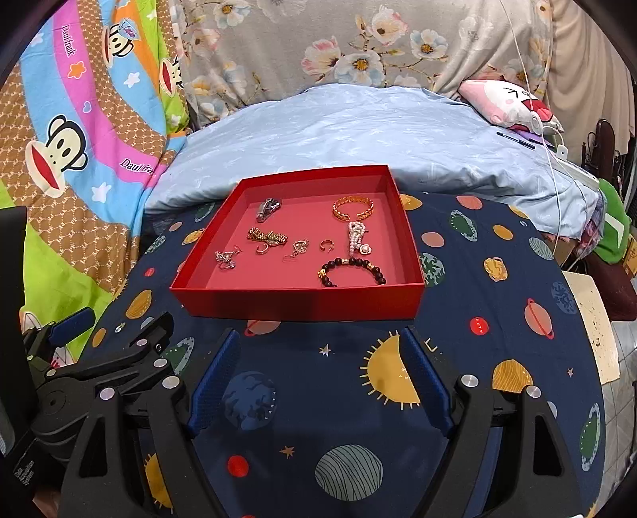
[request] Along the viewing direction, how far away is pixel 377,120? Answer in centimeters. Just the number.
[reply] 59.9
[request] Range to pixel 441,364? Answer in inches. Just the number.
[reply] 3.2
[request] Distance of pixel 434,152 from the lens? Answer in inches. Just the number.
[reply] 16.0
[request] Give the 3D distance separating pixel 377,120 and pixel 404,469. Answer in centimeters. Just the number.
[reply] 74.4
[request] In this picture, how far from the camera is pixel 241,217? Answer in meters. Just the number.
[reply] 0.380
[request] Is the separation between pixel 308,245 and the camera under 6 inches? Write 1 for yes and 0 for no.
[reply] 0
